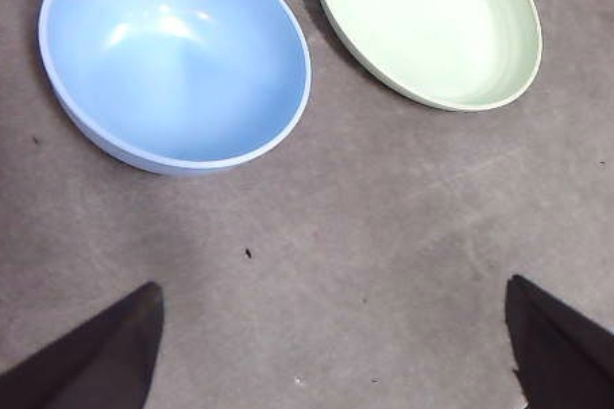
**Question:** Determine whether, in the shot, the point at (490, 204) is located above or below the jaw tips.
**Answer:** above

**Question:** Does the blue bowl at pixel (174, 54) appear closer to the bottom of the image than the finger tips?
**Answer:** no

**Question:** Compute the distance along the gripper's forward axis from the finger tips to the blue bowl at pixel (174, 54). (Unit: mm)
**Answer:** 252

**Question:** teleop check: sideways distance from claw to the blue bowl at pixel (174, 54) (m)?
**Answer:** 0.096 to the left

